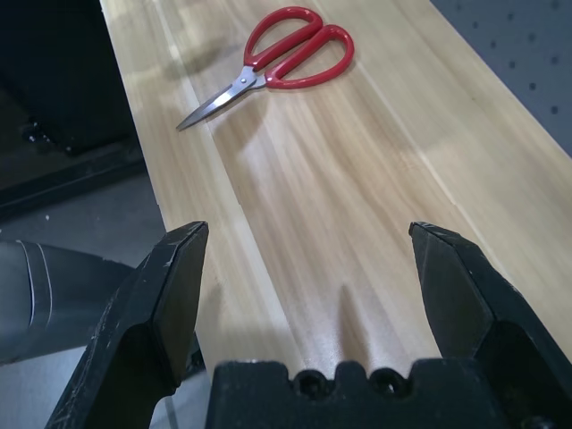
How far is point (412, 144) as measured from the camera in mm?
264

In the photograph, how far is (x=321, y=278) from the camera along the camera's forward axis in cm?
22.2

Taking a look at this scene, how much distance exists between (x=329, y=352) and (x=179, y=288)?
13.5 centimetres

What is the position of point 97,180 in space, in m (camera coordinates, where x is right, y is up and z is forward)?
(-0.465, 0.080, 0.889)

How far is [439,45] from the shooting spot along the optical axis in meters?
0.307

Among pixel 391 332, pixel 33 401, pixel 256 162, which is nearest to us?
pixel 391 332

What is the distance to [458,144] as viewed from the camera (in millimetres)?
262

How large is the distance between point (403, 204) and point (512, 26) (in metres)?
0.161

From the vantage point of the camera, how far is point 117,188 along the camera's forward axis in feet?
3.087

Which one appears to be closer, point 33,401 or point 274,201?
point 274,201

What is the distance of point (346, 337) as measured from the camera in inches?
8.11

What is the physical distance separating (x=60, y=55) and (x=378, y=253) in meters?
0.777

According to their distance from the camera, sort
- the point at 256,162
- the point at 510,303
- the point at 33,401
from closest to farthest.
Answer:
1. the point at 510,303
2. the point at 256,162
3. the point at 33,401

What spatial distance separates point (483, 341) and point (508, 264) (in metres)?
0.171

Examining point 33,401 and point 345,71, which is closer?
point 345,71

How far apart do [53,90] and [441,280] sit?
906mm

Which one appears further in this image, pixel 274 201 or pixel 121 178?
pixel 121 178

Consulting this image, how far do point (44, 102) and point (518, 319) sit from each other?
95.2cm

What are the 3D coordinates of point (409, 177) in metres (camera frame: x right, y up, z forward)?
(0.091, 0.025, 0.252)

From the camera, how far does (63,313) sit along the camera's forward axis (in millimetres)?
280

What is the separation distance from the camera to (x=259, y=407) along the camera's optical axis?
0.179 feet

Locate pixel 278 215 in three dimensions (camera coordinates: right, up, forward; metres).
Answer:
(-0.003, -0.002, 0.241)

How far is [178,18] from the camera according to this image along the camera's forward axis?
1.083ft
